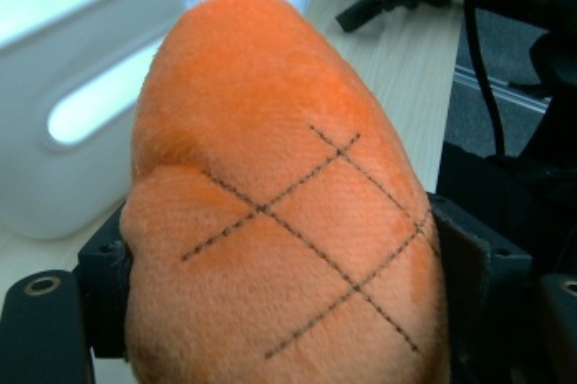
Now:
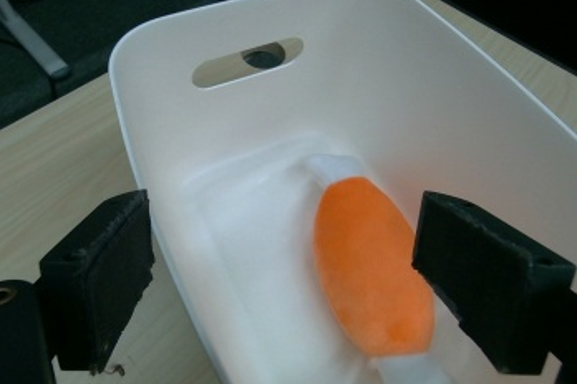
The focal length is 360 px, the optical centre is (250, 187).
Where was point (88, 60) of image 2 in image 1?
out of view
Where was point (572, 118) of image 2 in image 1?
out of view
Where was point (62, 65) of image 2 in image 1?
out of view
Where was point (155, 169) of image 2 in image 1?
out of view
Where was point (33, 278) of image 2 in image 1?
out of view
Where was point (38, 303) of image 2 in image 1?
on the gripper
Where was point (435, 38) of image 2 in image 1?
out of view
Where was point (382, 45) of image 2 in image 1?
out of view
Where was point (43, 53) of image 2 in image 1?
out of view
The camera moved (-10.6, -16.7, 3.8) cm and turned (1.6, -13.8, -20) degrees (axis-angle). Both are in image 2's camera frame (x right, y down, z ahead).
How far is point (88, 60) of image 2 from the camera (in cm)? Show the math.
Same point in image 1: out of view, so can't triangulate
Estimated depth: about 130.1 cm
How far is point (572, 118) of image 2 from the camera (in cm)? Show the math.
Same point in image 1: out of view, so can't triangulate
Estimated depth: about 37.5 cm
